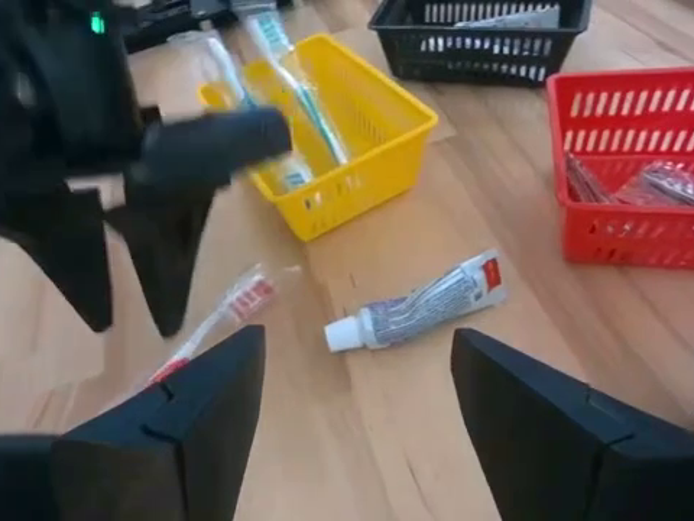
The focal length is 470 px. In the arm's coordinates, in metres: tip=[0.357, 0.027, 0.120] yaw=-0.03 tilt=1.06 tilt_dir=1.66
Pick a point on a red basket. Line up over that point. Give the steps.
Red basket: at (675, 168)
Going straight down, the gripper lands at: (407, 490)
Error right in the image ≈ 0.181 m
Error up in the image ≈ 0.172 m
Image right, in the arm's axes = (cos(yaw), sin(yaw)) = (cos(-0.03), sin(-0.03)) = (1.000, -0.030)
Image up, in the arm's axes = (-sin(yaw), cos(yaw)) = (0.030, 1.000)
Move = error right × image right + error up × image up = 0.181 × (1.000, -0.030) + 0.172 × (0.030, 1.000) = (0.186, 0.167) m
Target = tip + move = (0.357, 0.027) + (0.186, 0.167) = (0.543, 0.194) m
Length of the move = √(0.186² + 0.167²) = 0.250 m
Already lined up (within 0.02 m)? 0.250 ≥ 0.02, so no
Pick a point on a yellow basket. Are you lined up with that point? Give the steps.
Yellow basket: at (372, 171)
Going straight down, the gripper lands at: (407, 490)
Error right in the image ≈ -0.001 m
Error up in the image ≈ 0.168 m
Image right, in the arm's axes = (cos(yaw), sin(yaw)) = (cos(-0.03), sin(-0.03)) = (1.000, -0.030)
Image up, in the arm's axes = (-sin(yaw), cos(yaw)) = (0.030, 1.000)
Move = error right × image right + error up × image up = -0.001 × (1.000, -0.030) + 0.168 × (0.030, 1.000) = (0.004, 0.168) m
Target = tip + move = (0.357, 0.027) + (0.004, 0.168) = (0.361, 0.195) m
Length of the move = √(0.004² + 0.168²) = 0.168 m
Lined up (within 0.02 m)? 0.168 ≥ 0.02, so no
